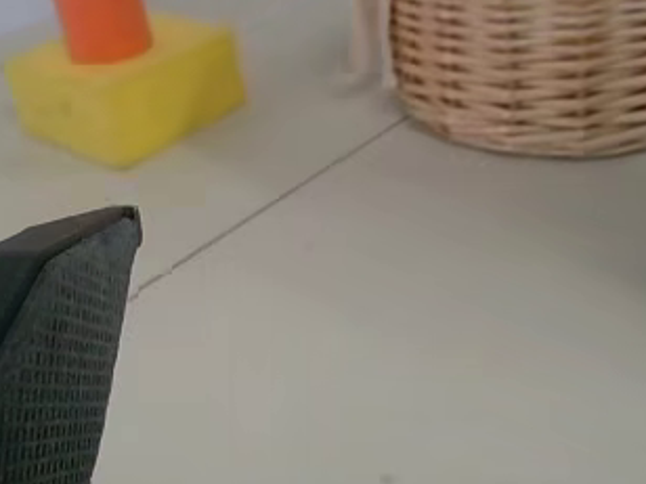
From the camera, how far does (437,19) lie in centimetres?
39.4

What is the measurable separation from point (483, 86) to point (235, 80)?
0.557 ft

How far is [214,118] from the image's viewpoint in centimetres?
49.4

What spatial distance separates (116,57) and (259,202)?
13.2 centimetres

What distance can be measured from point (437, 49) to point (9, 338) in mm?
360

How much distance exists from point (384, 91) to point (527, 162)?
12.5 centimetres

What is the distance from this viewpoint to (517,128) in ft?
1.31

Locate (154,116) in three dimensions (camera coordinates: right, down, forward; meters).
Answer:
(-0.094, -0.070, 0.460)

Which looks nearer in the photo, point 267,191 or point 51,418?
point 51,418

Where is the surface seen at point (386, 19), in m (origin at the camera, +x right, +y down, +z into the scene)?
(0.034, -0.120, 0.437)

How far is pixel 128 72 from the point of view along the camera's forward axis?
44.8 cm

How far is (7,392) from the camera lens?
68 mm

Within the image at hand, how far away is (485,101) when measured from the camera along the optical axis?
0.40 m

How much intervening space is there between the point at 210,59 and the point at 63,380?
16.61 inches

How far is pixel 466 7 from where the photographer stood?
1.243 ft

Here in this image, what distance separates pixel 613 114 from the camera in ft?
1.25

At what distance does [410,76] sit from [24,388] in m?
0.38

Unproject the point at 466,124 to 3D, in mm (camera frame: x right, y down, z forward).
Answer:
(72, -60, 414)

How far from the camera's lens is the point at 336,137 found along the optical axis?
46.4 cm

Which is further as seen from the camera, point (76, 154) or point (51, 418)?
point (76, 154)
